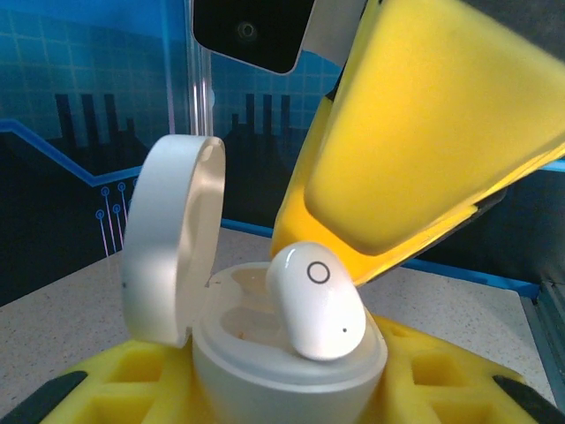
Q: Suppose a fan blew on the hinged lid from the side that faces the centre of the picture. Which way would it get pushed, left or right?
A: left
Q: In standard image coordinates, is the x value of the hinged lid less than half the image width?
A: yes
